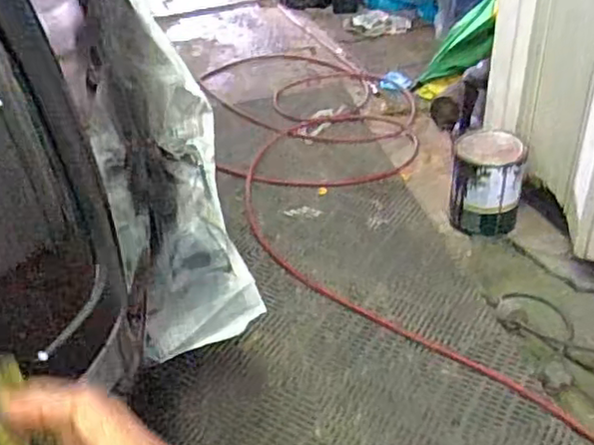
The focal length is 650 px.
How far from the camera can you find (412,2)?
2.511m

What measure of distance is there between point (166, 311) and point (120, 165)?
0.275 meters

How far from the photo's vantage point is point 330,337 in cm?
130.3

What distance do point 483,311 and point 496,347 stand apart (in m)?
0.095

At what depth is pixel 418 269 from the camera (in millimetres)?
1454

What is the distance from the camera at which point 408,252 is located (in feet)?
4.907

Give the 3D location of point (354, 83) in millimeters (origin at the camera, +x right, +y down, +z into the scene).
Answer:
(195, -470, 2220)

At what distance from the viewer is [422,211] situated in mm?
1624

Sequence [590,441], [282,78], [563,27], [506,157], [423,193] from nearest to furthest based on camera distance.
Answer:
[590,441] → [563,27] → [506,157] → [423,193] → [282,78]

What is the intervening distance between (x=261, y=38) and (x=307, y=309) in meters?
1.540

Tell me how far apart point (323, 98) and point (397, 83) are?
24.9 centimetres

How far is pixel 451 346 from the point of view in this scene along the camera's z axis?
126.7 centimetres

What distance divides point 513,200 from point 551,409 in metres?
0.503

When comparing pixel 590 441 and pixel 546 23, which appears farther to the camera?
pixel 546 23

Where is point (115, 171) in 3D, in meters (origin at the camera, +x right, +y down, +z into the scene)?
(-0.233, -0.066, 0.835)

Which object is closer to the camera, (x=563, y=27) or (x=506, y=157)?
(x=563, y=27)

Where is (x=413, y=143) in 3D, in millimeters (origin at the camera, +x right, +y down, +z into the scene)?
(331, -225, 1869)

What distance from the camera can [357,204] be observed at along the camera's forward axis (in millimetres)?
1634

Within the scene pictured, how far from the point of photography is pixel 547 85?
1394mm

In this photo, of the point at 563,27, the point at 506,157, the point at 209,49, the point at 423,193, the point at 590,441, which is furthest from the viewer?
the point at 209,49

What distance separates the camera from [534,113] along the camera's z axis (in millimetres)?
1454

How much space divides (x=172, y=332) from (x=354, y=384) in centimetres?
37.9

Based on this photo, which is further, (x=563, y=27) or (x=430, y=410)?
(x=563, y=27)
